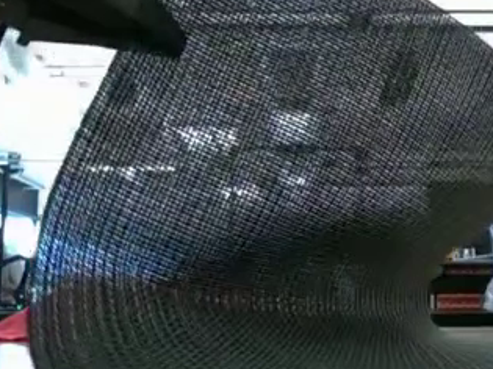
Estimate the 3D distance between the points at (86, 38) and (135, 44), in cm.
2.4
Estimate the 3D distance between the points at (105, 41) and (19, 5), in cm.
4.0
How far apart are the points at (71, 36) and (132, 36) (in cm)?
2.9
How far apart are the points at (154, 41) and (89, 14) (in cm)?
3.2
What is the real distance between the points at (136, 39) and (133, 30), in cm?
0.8
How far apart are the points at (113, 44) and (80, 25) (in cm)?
2.0
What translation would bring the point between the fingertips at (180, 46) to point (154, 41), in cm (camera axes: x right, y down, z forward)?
-1.0, 0.4, -1.6
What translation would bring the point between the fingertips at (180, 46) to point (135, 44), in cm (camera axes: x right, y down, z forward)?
-2.0, 0.5, -1.6
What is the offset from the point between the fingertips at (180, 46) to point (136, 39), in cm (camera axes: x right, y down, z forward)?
-1.9, 0.4, -1.8
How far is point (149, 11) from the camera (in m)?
0.26
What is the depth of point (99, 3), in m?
0.24
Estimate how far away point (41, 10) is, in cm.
24.1
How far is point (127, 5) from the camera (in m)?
0.25
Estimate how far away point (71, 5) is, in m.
0.25
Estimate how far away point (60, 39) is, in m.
0.26
